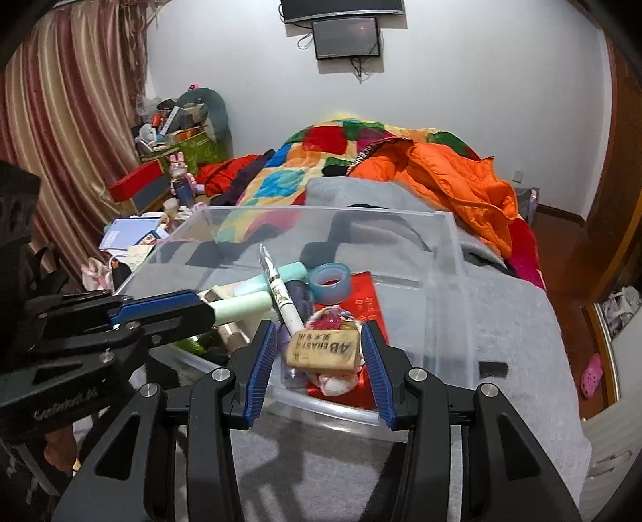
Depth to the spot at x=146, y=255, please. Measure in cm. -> 68.4
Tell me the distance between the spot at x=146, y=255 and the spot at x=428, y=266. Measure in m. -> 0.817
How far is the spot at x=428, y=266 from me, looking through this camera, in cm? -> 20.9
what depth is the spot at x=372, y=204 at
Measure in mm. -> 339
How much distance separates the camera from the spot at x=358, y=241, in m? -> 0.217
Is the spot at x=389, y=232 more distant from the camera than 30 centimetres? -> No
